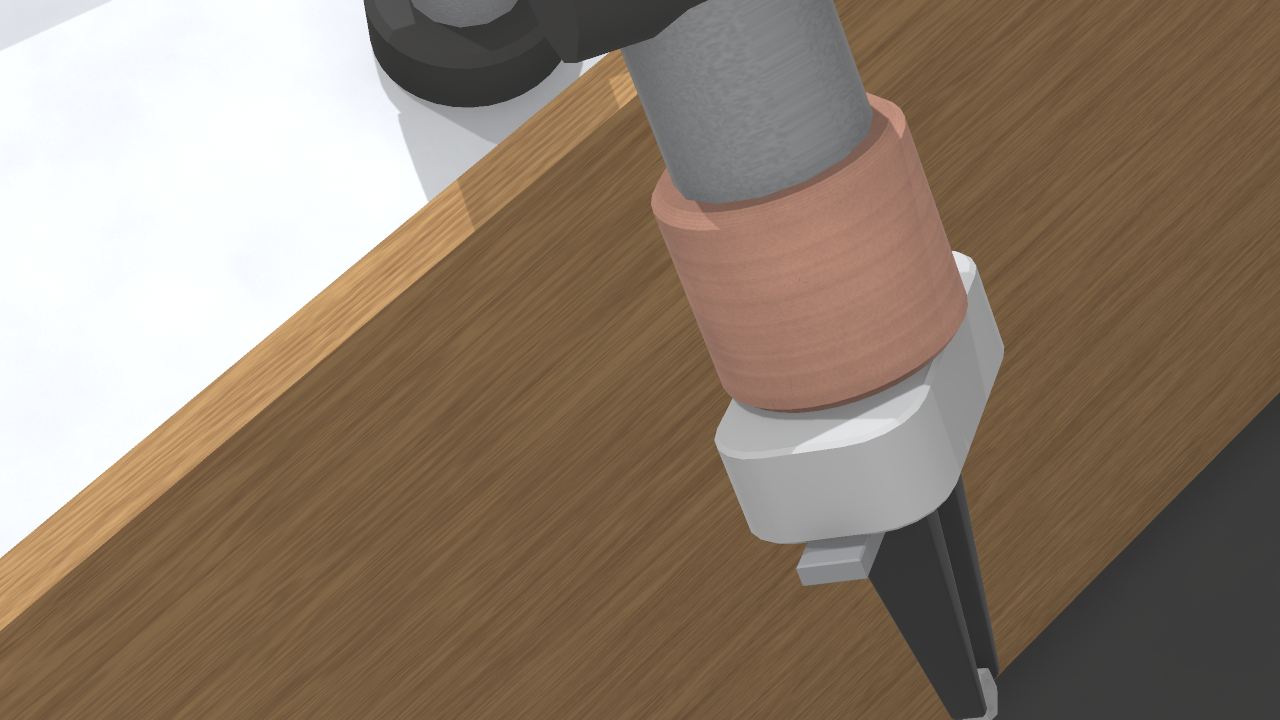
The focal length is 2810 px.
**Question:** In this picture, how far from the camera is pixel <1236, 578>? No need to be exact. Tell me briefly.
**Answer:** Depth: 2.08 meters.

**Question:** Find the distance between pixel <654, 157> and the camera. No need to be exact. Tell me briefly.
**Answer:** 1.03 meters or so.

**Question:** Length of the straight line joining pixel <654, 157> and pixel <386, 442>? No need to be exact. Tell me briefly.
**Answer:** The distance is about 0.14 meters.

